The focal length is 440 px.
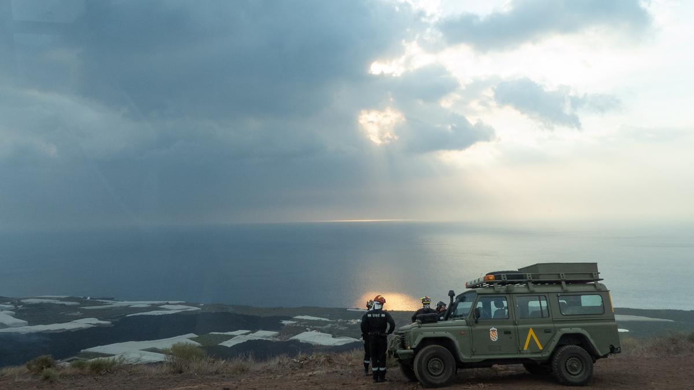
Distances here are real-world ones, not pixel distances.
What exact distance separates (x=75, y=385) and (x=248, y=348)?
64.8 feet

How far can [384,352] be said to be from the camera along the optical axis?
1040 cm

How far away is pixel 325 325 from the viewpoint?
41.6 m

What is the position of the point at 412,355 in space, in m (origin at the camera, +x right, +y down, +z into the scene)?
(1.37, 3.35, 9.18)

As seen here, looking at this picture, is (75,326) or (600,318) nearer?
(600,318)

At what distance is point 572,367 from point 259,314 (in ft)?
154

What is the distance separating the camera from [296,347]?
31.2 metres

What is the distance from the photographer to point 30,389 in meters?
11.1

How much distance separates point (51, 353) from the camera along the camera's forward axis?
30109mm

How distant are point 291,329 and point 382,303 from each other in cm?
3158

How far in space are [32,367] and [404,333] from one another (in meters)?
11.5

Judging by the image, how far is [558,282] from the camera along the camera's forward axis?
32.8 feet

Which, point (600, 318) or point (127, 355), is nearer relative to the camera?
point (600, 318)

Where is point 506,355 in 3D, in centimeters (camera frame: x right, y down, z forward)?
(332, 335, 916)

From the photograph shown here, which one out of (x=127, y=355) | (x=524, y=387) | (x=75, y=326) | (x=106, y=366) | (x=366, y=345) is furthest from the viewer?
(x=75, y=326)

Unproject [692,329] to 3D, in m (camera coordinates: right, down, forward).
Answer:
(28.31, 11.04, 36.06)

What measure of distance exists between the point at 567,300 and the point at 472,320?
7.55 ft

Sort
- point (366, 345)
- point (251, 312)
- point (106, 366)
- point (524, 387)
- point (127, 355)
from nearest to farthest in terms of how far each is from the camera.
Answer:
point (524, 387) < point (366, 345) < point (106, 366) < point (127, 355) < point (251, 312)

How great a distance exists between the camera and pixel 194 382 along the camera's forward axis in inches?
451

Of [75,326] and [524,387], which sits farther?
[75,326]

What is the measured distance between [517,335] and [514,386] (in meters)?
1.01

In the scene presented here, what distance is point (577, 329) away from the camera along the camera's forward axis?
940 cm

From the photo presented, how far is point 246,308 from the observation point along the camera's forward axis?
5722 cm
